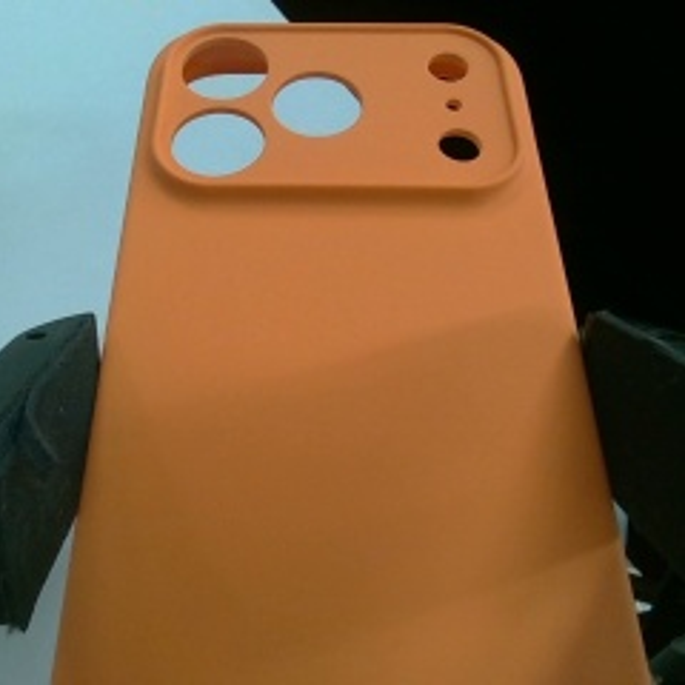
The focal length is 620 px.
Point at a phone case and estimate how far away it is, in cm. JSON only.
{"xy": [346, 529], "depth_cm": 8.2}
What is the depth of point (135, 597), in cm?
7.9
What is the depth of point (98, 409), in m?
0.089
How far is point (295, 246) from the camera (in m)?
0.097
